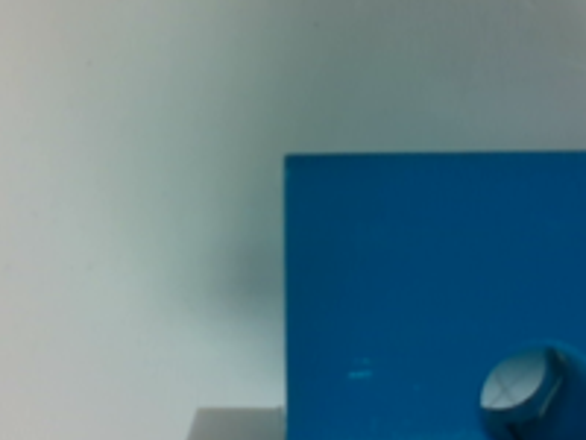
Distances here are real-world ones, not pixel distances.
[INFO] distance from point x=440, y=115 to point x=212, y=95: 1.8 inches.
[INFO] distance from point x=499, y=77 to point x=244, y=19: 2.1 inches.
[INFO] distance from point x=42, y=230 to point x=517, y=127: 3.8 inches.
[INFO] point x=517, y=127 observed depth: 7.1 inches.
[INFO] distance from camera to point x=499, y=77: 7.0 inches.
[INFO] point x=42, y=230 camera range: 7.2 inches.
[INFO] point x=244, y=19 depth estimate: 7.0 inches.
